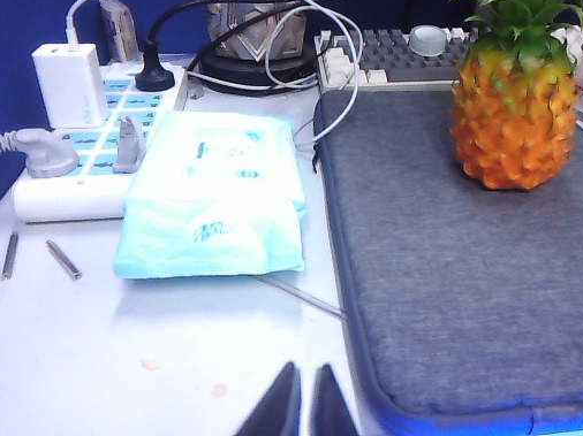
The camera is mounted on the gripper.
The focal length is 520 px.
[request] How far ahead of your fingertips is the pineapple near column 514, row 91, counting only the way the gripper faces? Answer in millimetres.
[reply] Approx. 300 mm.
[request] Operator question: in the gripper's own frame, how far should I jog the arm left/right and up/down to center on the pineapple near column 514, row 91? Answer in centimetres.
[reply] The gripper should go 12.1 cm to the right and 6.3 cm down.
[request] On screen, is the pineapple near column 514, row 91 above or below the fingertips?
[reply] The pineapple near column 514, row 91 appears above the fingertips in the picture.
